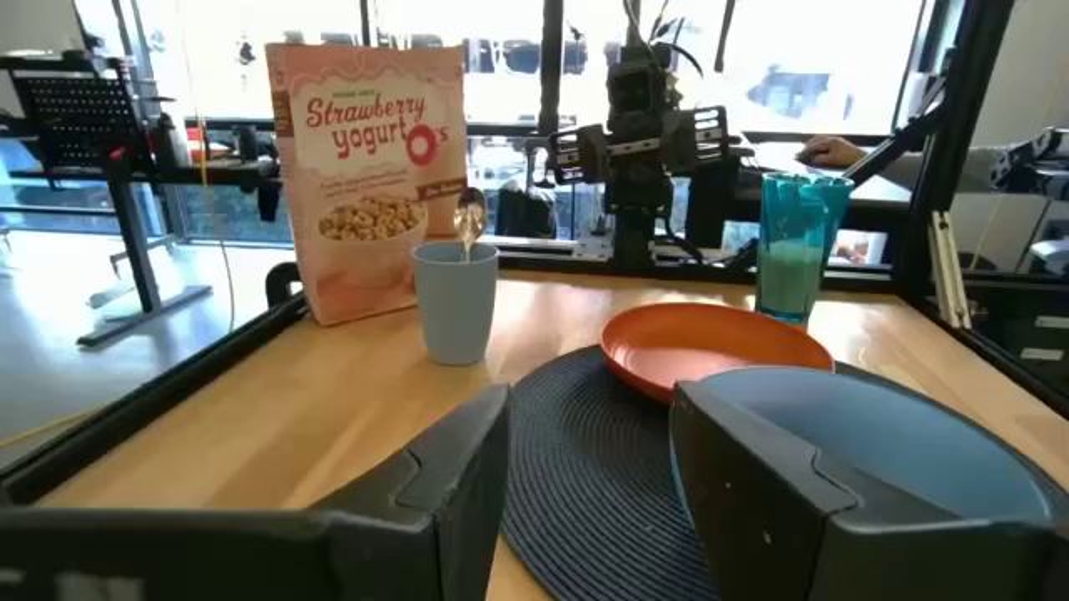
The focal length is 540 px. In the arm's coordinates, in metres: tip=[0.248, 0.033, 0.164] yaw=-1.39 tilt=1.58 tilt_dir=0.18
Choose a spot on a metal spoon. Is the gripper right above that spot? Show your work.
Metal spoon: pixel (471, 217)
Going straight down, the gripper lands: below the picture
Gap right in the picture ≈ -0.073 m
Gap up in the picture ≈ 0.409 m
Picture right, in the arm's axes = (cos(yaw), sin(yaw)) = (cos(-1.39), sin(-1.39)) = (0.180, -0.984)
Picture up, in the arm's axes = (-sin(yaw), cos(yaw)) = (0.984, 0.180)
Move = gap right × picture right + gap up × picture up = -0.073 × (0.180, -0.984) + 0.409 × (0.984, 0.180) = (0.389, 0.145) m
Goal = tip + move = (0.248, 0.033) + (0.389, 0.145) = (0.637, 0.178) m
Length of the move = √(0.389² + 0.145²) = 0.415 m
Lined up (within 0.02 m)? 0.415 ≥ 0.02, so no
